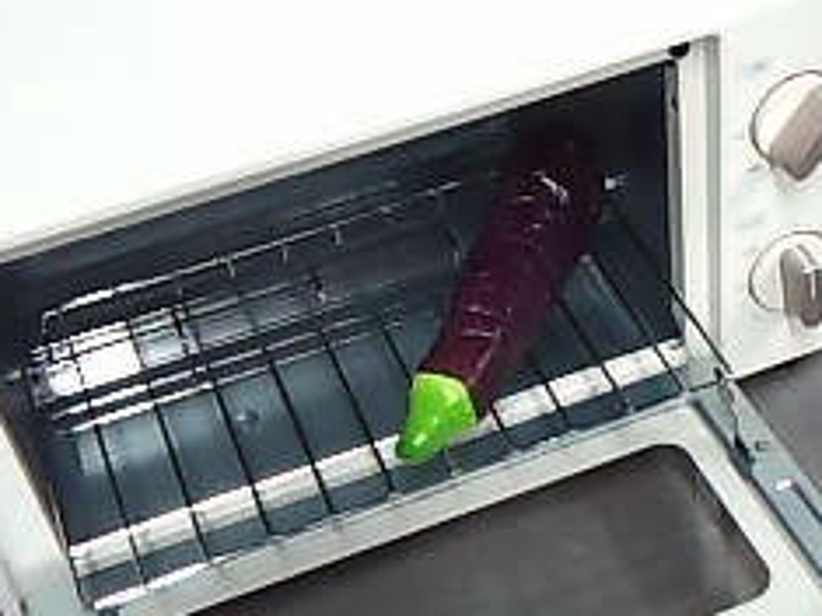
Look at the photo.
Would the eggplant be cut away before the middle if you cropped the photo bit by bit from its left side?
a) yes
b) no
b) no
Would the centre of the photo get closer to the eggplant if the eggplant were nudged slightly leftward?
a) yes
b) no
a) yes
